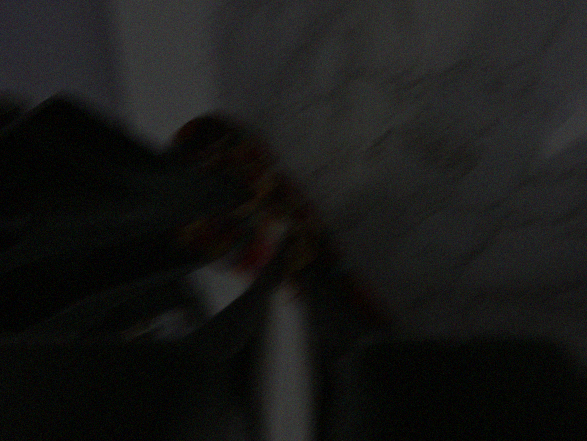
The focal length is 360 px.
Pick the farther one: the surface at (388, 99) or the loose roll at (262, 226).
loose roll at (262, 226)
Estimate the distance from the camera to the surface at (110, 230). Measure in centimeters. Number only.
12.5
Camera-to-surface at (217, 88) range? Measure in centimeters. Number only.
20.6
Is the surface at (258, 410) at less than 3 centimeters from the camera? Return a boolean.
false
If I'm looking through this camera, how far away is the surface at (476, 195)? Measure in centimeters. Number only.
8.5
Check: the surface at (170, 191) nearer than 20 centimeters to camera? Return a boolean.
true
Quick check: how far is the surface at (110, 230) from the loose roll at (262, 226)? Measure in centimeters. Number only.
5.8
